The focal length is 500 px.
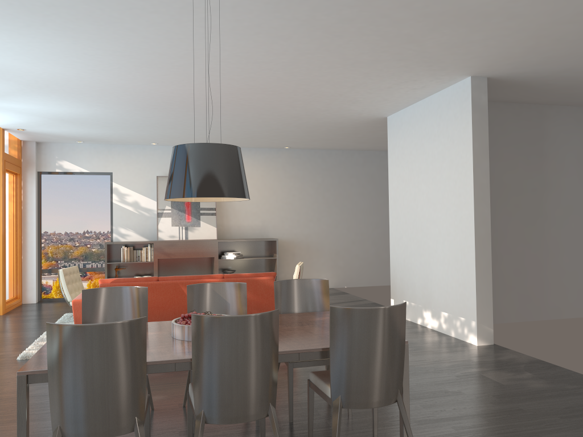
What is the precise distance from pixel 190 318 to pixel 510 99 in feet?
18.9

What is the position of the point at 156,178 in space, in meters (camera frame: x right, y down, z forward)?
(-2.77, -0.74, 10.39)

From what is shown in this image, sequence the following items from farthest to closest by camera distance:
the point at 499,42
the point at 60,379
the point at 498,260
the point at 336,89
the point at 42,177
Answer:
the point at 42,177
the point at 498,260
the point at 336,89
the point at 499,42
the point at 60,379

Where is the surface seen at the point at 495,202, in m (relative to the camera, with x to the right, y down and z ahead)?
(2.89, -0.16, 7.16)

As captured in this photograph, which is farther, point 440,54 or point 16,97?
point 16,97

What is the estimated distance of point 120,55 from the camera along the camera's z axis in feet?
16.5

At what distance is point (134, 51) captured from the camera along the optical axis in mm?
4925

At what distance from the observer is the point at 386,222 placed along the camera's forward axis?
38.8ft

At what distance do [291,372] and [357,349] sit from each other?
1.04 metres

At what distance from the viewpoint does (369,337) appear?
2.78 m

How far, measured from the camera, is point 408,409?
10.0 feet

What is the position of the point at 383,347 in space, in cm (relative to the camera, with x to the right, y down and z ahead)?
(51, 75, 281)

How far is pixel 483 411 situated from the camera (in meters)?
3.80

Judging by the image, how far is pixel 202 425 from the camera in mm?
2639

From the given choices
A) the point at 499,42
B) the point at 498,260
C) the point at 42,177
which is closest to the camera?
the point at 499,42

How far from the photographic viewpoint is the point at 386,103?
721cm

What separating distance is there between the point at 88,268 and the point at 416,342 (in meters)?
6.97

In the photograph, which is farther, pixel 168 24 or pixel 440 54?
pixel 440 54

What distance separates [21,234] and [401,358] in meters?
9.05

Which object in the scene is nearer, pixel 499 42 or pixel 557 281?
pixel 499 42

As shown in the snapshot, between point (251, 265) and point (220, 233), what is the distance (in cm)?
98

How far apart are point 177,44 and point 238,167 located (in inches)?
82.7

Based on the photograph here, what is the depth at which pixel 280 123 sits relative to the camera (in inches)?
333
